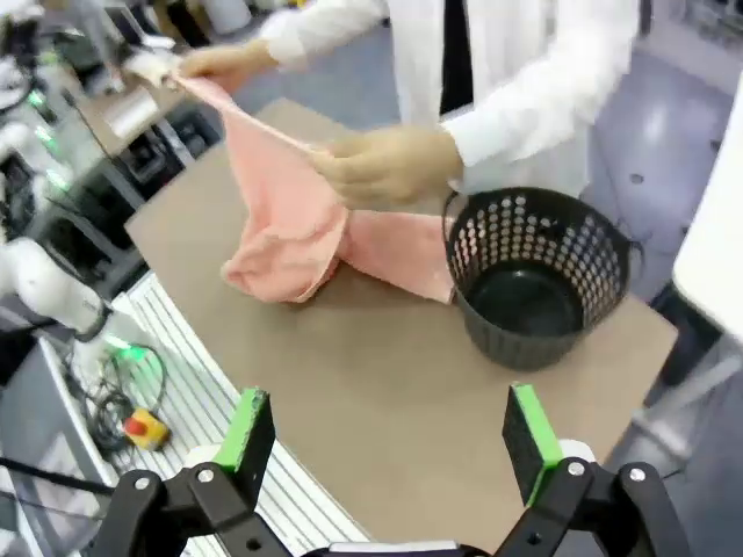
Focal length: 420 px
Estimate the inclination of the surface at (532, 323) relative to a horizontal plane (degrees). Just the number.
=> 0
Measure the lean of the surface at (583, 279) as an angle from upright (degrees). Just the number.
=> 8
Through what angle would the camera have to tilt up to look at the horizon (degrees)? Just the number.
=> 57
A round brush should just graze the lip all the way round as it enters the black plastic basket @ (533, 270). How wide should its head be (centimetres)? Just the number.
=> 23.1
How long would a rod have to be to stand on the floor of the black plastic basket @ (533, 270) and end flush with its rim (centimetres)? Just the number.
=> 19.2
